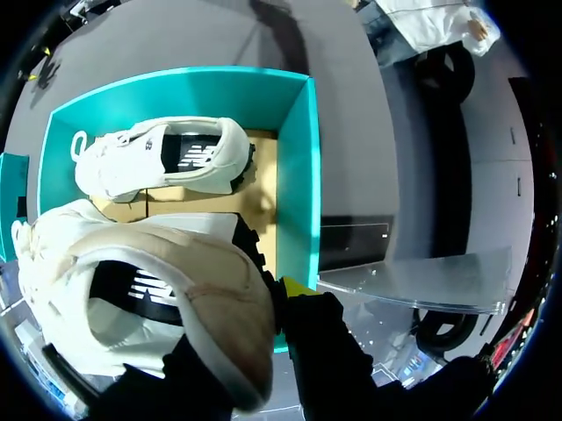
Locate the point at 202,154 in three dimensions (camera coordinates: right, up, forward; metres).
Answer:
(-0.093, 0.071, 0.219)

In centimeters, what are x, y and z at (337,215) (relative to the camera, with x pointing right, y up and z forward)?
(11.4, -1.0, 32.6)

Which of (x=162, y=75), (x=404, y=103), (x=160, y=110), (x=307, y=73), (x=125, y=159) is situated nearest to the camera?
(x=162, y=75)

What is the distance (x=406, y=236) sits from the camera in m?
0.378

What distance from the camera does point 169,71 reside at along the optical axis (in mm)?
123

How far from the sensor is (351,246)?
1.111 ft

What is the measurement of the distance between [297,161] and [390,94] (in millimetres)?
405

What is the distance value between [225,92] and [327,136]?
205mm

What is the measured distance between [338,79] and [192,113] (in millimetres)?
309

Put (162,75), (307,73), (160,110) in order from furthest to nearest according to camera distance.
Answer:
(307,73) > (160,110) > (162,75)

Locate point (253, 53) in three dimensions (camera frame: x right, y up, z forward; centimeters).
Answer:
(-4.3, 30.9, 27.0)

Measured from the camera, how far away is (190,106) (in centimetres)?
19.3

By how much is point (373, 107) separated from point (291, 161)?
0.296m

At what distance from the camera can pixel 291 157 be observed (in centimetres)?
21.8

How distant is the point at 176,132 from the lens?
0.650 feet

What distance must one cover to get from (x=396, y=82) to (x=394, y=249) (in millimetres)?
472

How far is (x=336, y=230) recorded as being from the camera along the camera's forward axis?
12.91 inches

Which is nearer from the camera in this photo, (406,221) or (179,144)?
(179,144)

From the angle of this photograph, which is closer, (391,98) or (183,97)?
(183,97)

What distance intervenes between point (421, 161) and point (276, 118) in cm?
42.3

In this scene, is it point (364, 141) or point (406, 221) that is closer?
point (364, 141)

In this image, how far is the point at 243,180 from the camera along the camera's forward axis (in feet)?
0.910

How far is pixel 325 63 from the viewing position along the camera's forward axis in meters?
0.304
